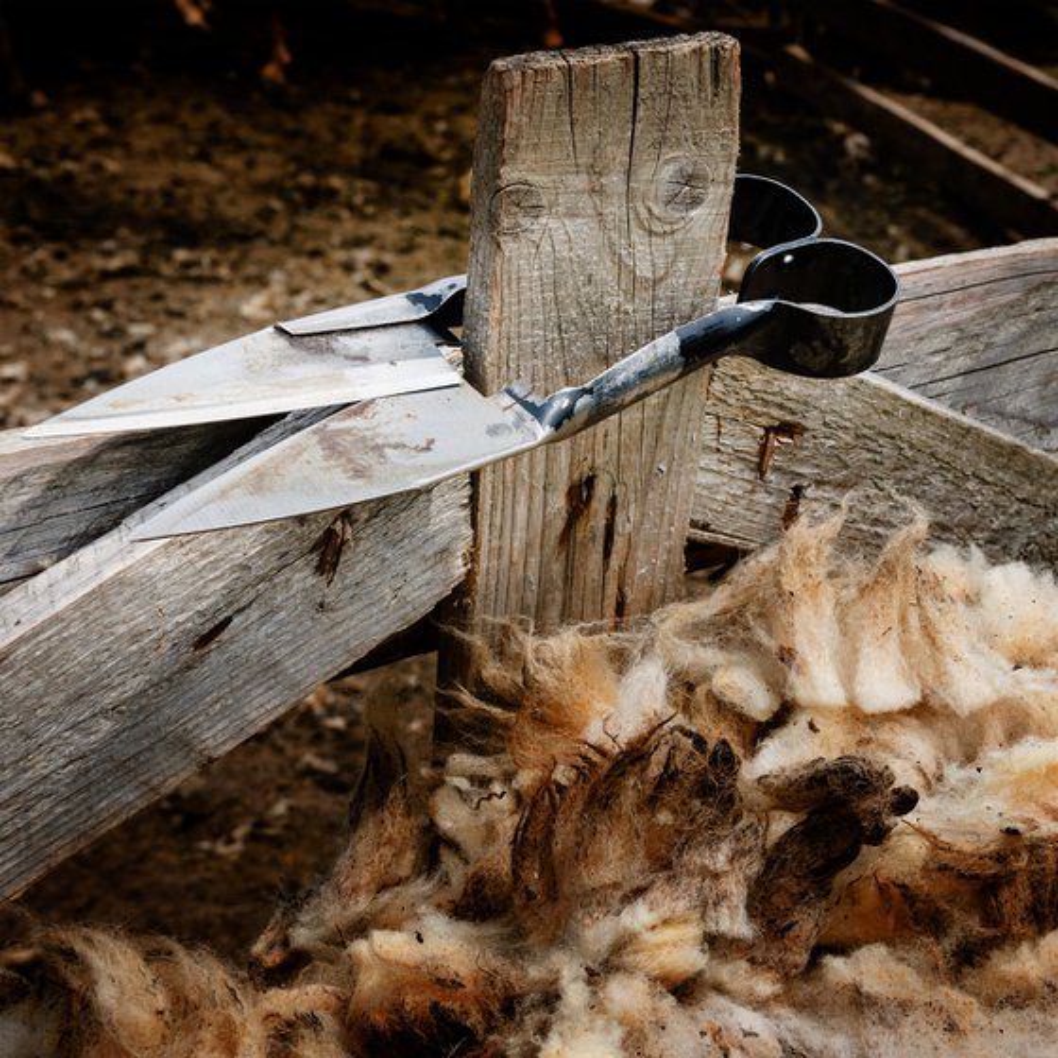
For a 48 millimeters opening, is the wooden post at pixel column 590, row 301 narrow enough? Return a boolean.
False
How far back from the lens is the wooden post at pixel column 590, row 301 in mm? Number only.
800
